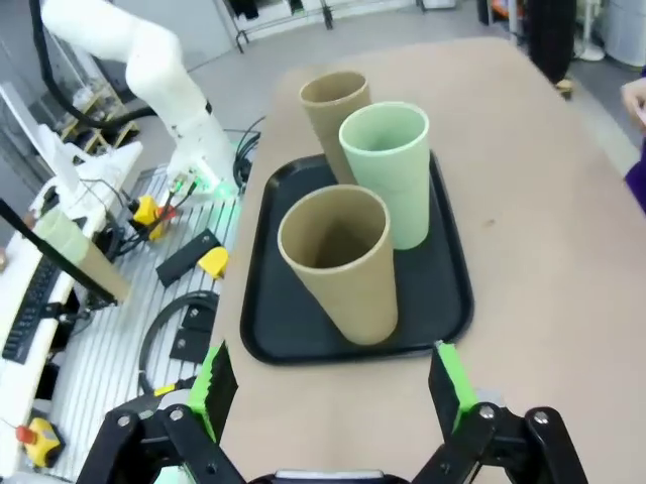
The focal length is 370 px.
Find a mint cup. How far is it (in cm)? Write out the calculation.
Position in the image: (382, 136)
Endpoints: (354, 175), (429, 175)
Size in pixels = 429 − 354 = 75 px
Actual size ≈ 7.5 cm
Depth = focal length × actual size ÷ size in pixels = 370 × 7.5 ÷ 75 = 37.0 cm
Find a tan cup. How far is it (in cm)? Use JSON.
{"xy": [335, 242], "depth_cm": 34.0}
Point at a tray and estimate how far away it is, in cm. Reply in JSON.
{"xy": [286, 328], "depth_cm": 40.5}
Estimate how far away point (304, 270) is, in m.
0.251
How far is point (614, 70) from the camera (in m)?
1.917
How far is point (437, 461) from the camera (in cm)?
7.6
